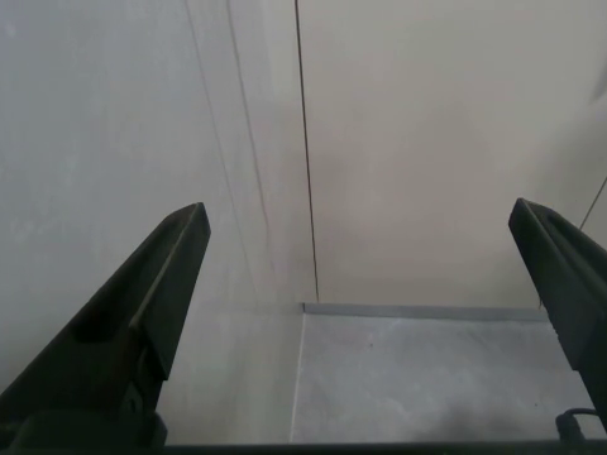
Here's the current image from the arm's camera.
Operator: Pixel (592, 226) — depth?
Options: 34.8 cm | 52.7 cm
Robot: 52.7 cm
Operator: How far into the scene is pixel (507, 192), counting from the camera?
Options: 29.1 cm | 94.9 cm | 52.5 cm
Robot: 52.5 cm
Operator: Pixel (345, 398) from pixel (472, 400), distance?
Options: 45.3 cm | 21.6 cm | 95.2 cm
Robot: 21.6 cm
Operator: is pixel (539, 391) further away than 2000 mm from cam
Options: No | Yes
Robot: No
